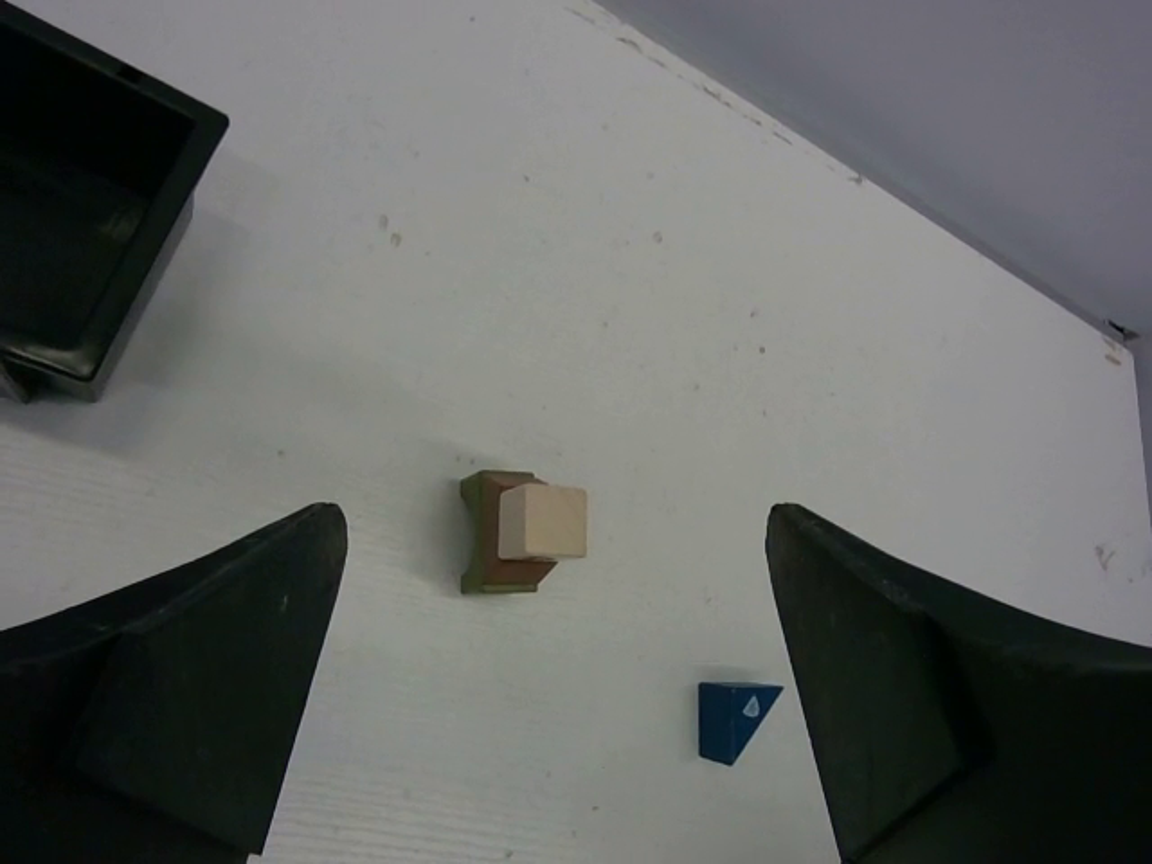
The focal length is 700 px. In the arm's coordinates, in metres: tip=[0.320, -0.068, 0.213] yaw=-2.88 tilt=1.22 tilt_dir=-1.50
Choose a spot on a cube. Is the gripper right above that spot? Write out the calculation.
Cube: at (542, 524)
Where the gripper would land: (353, 620)
Offset right in the image: about 0.058 m
Offset up in the image: about 0.036 m
Image right, in the arm's axes = (cos(yaw), sin(yaw)) = (cos(-2.88), sin(-2.88)) = (-0.966, -0.259)
Image up, in the arm's axes = (-sin(yaw), cos(yaw)) = (0.259, -0.966)
Move = offset right * image right + offset up * image up = 0.058 * (-0.966, -0.259) + 0.036 * (0.259, -0.966) = (-0.047, -0.050) m
Goal = tip + move = (0.320, -0.068) + (-0.047, -0.050) = (0.273, -0.118) m
Length of the move = sqrt((-0.047)^2 + (-0.050)^2) = 0.069 m
Lined up (within 0.02 m)? 0.069 >= 0.02, so no
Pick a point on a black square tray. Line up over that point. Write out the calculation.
Black square tray: at (108, 198)
Where the gripper would land: (353, 620)
Offset right in the image: about -0.130 m
Offset up in the image: about 0.179 m
Image right, in the arm's axes = (cos(yaw), sin(yaw)) = (cos(-2.88), sin(-2.88)) = (-0.966, -0.259)
Image up, in the arm's axes = (-sin(yaw), cos(yaw)) = (0.259, -0.966)
Move = offset right * image right + offset up * image up = -0.130 * (-0.966, -0.259) + 0.179 * (0.259, -0.966) = (0.172, -0.139) m
Goal = tip + move = (0.320, -0.068) + (0.172, -0.139) = (0.492, -0.207) m
Length of the move = sqrt(0.172^2 + (-0.139)^2) = 0.221 m
Lined up to begin with (within 0.02 m)? 0.221 >= 0.02, so no
